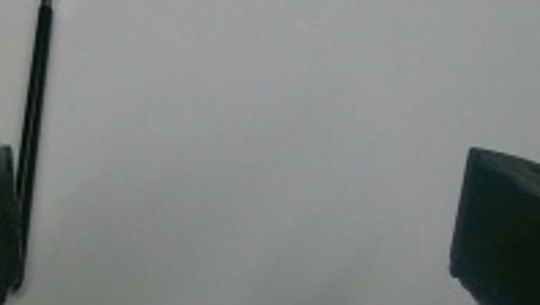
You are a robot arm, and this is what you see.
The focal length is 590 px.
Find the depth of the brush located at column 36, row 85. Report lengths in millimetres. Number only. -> 203
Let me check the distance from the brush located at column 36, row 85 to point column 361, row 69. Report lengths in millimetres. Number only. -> 119
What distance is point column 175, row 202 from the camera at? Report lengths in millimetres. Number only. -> 183
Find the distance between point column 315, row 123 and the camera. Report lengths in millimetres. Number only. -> 208
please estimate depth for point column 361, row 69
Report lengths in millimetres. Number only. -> 225
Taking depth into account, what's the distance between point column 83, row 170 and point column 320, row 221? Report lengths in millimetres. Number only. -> 77
